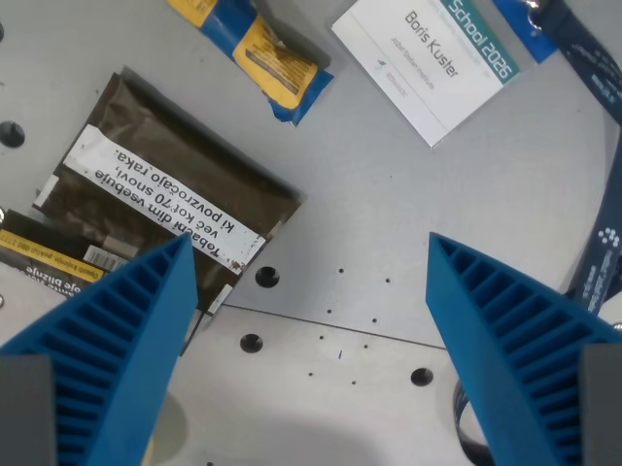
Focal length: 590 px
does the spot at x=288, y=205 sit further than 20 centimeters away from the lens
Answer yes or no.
Yes.
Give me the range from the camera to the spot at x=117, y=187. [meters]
0.406 meters.
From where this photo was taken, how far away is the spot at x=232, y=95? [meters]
0.383 meters.
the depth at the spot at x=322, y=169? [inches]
15.9 inches.
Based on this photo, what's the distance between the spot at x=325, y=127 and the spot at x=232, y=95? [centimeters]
6.4 centimeters.
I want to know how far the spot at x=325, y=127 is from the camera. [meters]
0.391 meters.
